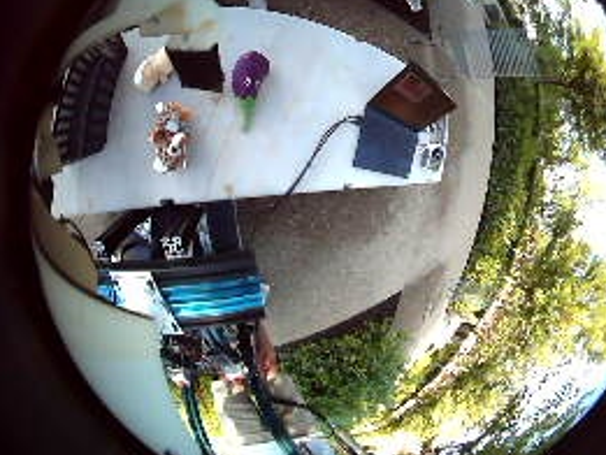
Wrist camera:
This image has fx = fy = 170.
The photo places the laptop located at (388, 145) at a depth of 0.61 m.
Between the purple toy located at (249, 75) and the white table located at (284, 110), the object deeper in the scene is the white table.
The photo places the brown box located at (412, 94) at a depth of 0.41 m.
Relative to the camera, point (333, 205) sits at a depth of 1.23 m.
